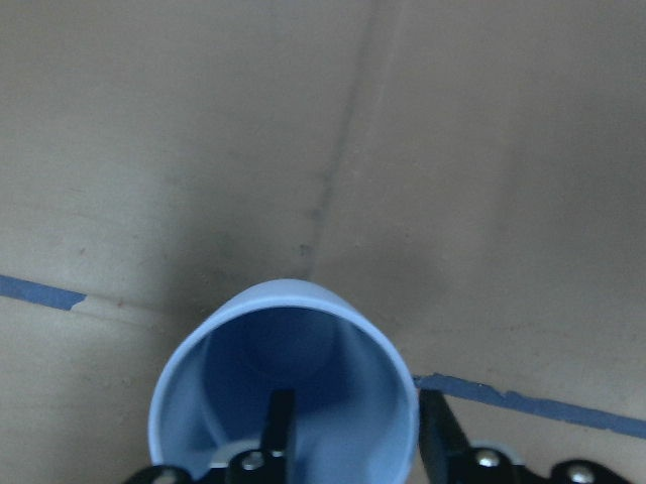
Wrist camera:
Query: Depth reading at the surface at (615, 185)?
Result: 24.5 cm
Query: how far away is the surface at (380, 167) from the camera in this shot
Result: 23.7 cm
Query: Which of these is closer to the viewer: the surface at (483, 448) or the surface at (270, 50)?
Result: the surface at (483, 448)
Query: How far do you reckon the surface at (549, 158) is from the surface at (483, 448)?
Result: 17.5 cm
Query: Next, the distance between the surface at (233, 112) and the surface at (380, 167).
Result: 7.8 cm
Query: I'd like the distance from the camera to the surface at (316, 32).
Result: 23.0 cm
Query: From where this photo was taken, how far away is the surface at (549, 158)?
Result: 24.1 cm
